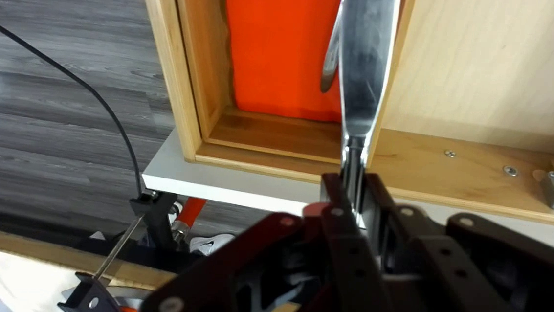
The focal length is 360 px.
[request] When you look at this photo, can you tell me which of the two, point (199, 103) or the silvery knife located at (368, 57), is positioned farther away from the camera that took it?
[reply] Point (199, 103) is further away.
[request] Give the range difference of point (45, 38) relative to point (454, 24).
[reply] 103.5 centimetres behind.
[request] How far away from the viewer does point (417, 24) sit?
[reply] Somewhere near 28.1 centimetres.
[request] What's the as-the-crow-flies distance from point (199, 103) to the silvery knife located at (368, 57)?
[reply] Looks like 18.7 centimetres.
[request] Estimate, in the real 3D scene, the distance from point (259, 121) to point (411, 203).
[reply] Just about 15.9 centimetres.
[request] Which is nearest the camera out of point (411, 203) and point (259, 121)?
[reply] Point (411, 203) is closer to the camera.
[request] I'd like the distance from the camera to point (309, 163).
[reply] Its depth is about 31.9 centimetres.
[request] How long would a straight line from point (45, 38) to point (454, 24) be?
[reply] They're about 144.8 centimetres apart.
